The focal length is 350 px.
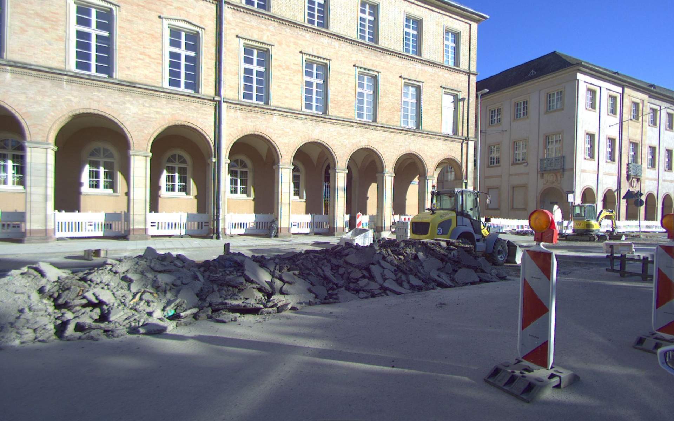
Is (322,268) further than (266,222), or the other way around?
(266,222)

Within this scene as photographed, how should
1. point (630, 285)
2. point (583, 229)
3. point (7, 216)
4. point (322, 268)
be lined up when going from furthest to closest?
1. point (583, 229)
2. point (7, 216)
3. point (630, 285)
4. point (322, 268)

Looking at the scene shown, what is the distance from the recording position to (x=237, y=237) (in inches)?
581

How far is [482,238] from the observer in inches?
440

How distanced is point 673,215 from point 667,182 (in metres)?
10.1

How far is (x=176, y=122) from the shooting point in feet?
48.1

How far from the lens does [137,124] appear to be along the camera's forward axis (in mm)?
13618

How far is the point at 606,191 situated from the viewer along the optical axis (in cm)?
3182

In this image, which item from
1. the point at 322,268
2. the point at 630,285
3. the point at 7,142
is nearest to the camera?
the point at 322,268

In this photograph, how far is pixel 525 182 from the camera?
31934 mm

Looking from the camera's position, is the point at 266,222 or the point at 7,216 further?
the point at 266,222

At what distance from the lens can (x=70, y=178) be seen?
15079 millimetres

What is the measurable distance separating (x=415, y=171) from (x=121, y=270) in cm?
2159

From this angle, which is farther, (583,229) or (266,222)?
(583,229)

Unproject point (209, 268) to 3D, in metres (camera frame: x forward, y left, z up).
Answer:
(5.78, 2.18, -0.89)

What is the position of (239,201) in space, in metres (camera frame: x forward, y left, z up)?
(18.82, 5.44, 0.59)

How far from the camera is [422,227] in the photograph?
34.3 ft

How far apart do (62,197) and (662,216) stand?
2018 inches

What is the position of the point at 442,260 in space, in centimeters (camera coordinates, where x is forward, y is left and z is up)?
(814, -242, -107)

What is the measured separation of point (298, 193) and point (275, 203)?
415cm

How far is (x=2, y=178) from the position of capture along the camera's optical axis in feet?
46.8

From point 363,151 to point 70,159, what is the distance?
14.7 metres

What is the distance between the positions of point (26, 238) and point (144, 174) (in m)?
4.23
